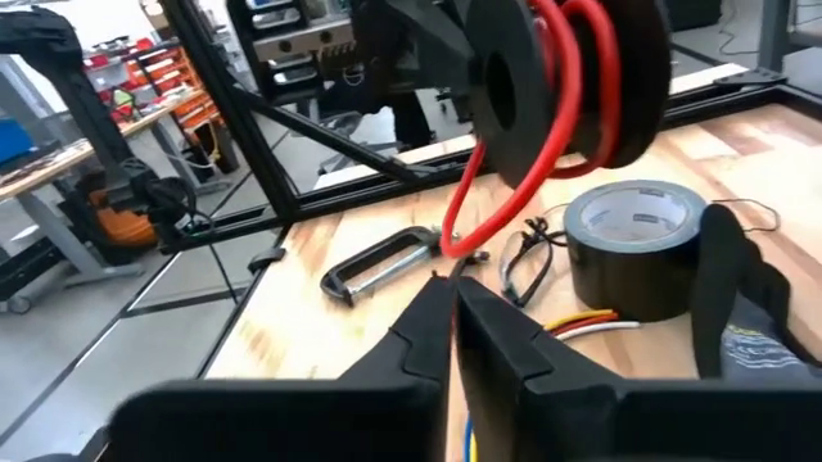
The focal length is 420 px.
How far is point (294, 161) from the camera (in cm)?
371.8
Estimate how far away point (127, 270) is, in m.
2.800
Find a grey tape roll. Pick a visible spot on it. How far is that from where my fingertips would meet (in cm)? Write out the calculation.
Where the fingertips would meet: at (449, 298), depth ~ 10.9 cm
Grey tape roll: at (632, 220), depth ~ 38.2 cm
Ahead = object depth - fingertip depth = 38.2 - 10.9 = 27.3 cm
Right of the fingertips ~ 19.5 cm
Down from the fingertips ~ -2.6 cm
Distance = sqrt(ahead**2 + right**2 + down**2) = sqrt(27.3**2 + 19.5**2 + (-2.6)**2) = 33.6 cm
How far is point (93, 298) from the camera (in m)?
2.674
